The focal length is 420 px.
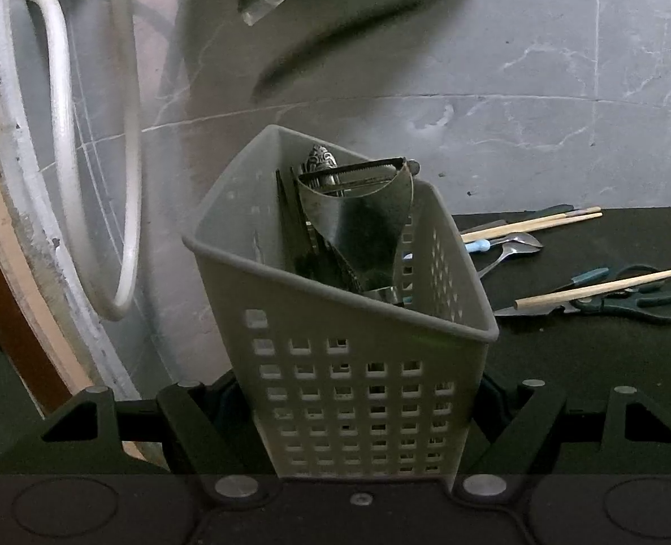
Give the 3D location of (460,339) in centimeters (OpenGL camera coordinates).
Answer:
(2.9, -1.6, -9.4)

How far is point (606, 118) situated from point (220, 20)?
0.447 meters

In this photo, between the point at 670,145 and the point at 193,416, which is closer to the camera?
the point at 193,416

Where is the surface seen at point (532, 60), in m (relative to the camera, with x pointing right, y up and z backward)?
(0.208, 0.227, -0.375)

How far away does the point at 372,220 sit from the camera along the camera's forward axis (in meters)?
0.171

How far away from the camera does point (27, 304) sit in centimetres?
39.1

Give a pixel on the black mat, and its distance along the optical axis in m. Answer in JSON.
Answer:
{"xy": [640, 371], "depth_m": 0.243}

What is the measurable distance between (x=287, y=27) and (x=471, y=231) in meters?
0.289

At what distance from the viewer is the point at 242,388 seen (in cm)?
11.1

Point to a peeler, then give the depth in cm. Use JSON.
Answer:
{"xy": [357, 213], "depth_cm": 17.0}

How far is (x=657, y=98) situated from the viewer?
1.237 ft

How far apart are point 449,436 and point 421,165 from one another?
38.1 centimetres

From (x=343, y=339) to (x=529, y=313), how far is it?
0.264 meters

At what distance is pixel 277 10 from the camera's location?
36.1cm

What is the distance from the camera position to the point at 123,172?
0.459 meters

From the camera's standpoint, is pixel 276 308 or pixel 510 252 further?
pixel 510 252

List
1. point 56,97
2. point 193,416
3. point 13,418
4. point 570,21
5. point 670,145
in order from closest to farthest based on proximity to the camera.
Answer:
point 193,416, point 56,97, point 570,21, point 670,145, point 13,418

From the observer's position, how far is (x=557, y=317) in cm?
30.7

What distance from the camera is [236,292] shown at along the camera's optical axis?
0.305ft
